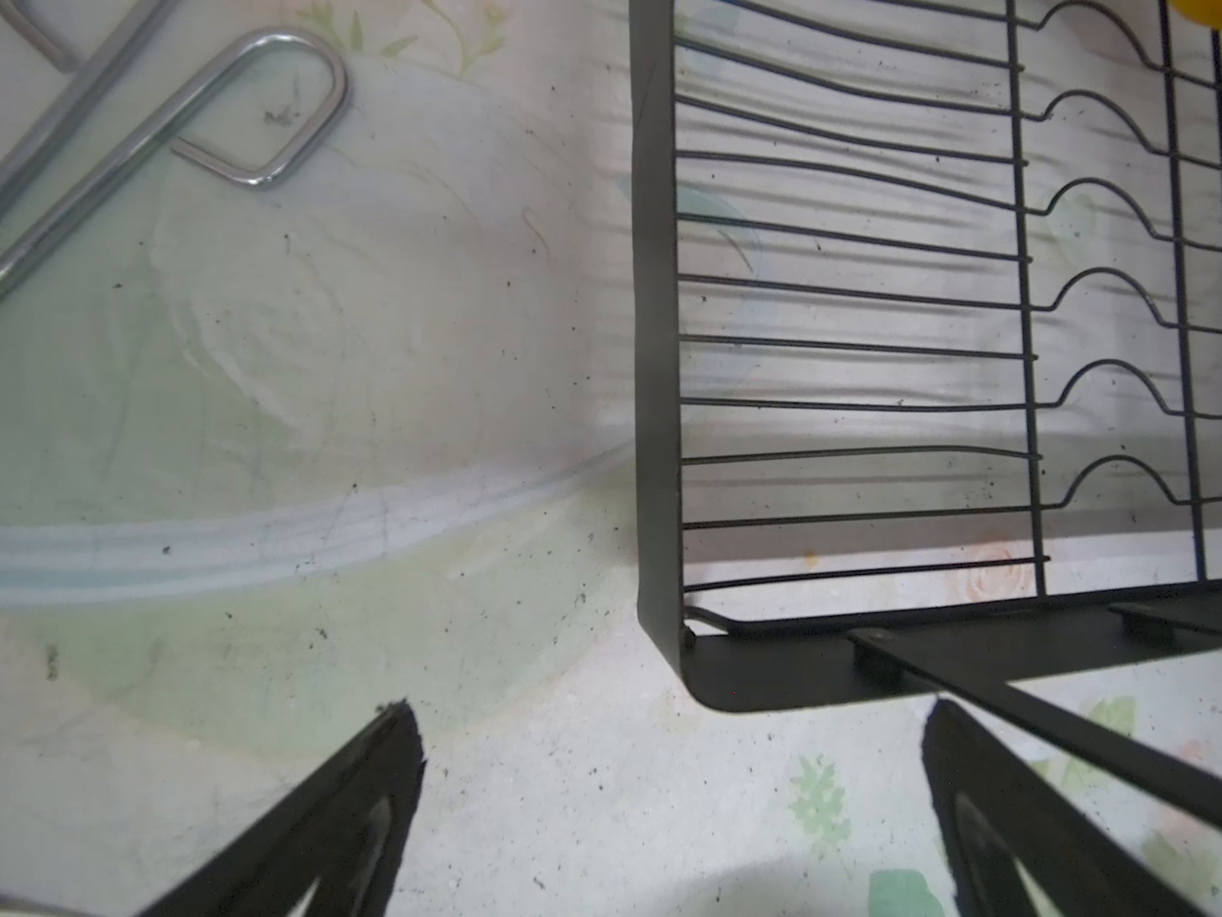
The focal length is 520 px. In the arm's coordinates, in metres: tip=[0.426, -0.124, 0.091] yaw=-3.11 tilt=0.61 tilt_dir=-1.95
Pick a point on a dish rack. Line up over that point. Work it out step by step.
Dish rack: at (884, 303)
Where the gripper would land: (607, 631)
Error right in the image ≈ 0.107 m
Error up in the image ≈ 0.111 m
Image right, in the arm's axes = (cos(yaw), sin(yaw)) = (cos(-3.11), sin(-3.11)) = (-1.000, -0.032)
Image up, in the arm's axes = (-sin(yaw), cos(yaw)) = (0.032, -1.000)
Move = error right × image right + error up × image up = 0.107 × (-1.000, -0.032) + 0.111 × (0.032, -1.000) = (-0.103, -0.114) m
Goal = tip + move = (0.426, -0.124) + (-0.103, -0.114) = (0.323, -0.238) m
Length of the move = √((-0.103)² + (-0.114)²) = 0.154 m
Already lined up (within 0.02 m)? 0.154 ≥ 0.02, so no
